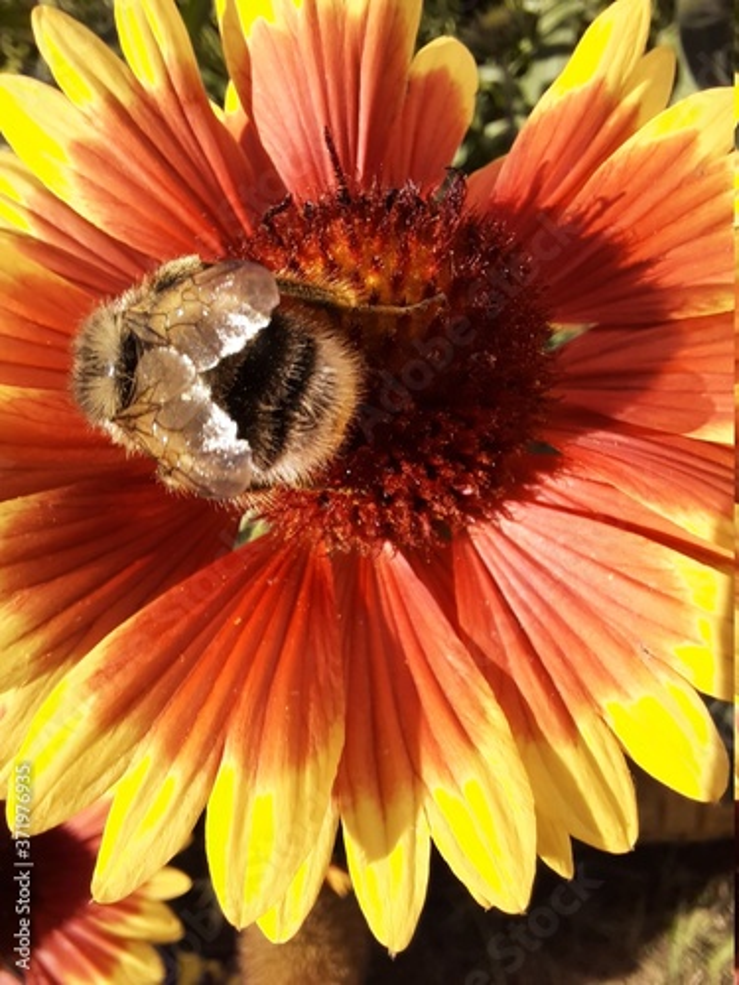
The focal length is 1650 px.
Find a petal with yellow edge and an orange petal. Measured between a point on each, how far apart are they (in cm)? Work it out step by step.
Petal with yellow edge: pixel (379, 765), depth ≈ 9.5 cm
Orange petal: pixel (428, 743), depth ≈ 9.5 cm
Offset across the image ≈ 0.3 cm
Depth offset = 9.5 - 9.5 = 0.0 cm
Total distance = sqrt(offset across the image^2 + depth offset^2) = sqrt(0.3^2 + 0.0^2) = 0.3 cm
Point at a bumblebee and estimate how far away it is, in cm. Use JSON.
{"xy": [217, 379], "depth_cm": 8.2}
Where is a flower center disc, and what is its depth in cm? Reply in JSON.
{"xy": [414, 361], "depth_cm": 9.5}
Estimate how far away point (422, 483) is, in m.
0.10
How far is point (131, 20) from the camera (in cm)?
10.6
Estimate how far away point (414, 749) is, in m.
0.10
